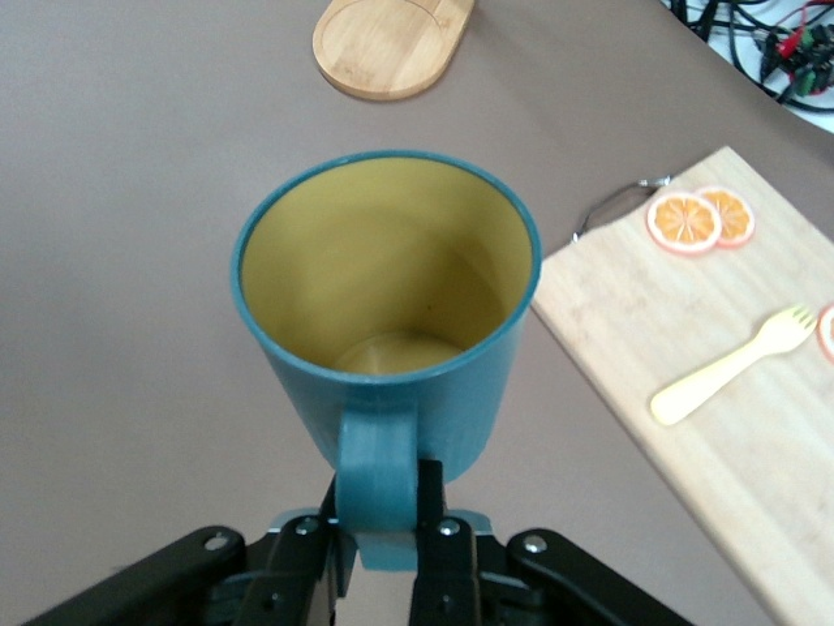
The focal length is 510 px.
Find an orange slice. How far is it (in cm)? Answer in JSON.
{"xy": [684, 222], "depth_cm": 41.4}
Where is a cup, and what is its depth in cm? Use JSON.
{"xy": [386, 266], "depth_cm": 17.7}
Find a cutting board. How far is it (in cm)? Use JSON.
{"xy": [381, 48], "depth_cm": 49.4}
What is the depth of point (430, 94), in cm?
48.5
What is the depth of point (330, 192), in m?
0.15
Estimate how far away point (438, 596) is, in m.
0.09
